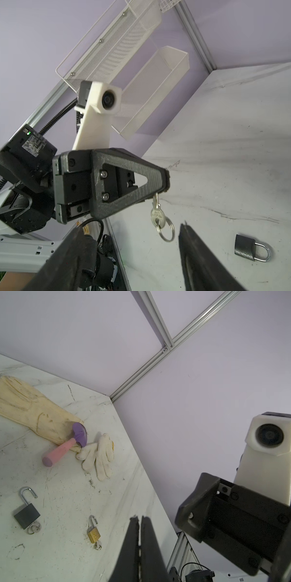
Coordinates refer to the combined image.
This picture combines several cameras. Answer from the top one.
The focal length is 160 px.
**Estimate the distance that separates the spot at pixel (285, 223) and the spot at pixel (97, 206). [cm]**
32.5 centimeters.

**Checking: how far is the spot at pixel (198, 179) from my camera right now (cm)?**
45.9 centimeters.

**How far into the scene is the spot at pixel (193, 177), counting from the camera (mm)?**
472 millimeters.

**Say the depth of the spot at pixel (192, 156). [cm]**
51.8 centimeters.

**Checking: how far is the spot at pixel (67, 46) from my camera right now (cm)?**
49.7 centimeters.

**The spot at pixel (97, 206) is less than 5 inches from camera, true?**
Nope.

